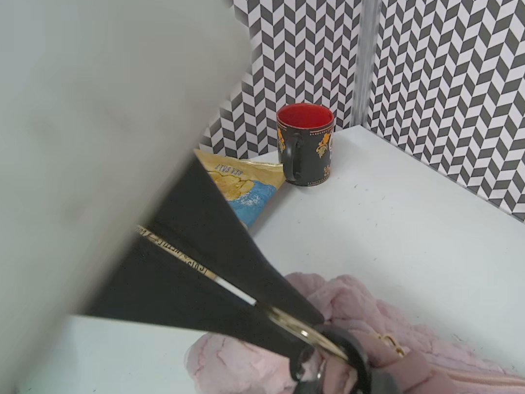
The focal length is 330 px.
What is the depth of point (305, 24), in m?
0.632
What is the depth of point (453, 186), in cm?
64.6
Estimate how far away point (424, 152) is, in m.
0.688
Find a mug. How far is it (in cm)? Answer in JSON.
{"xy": [306, 148], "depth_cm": 54.1}
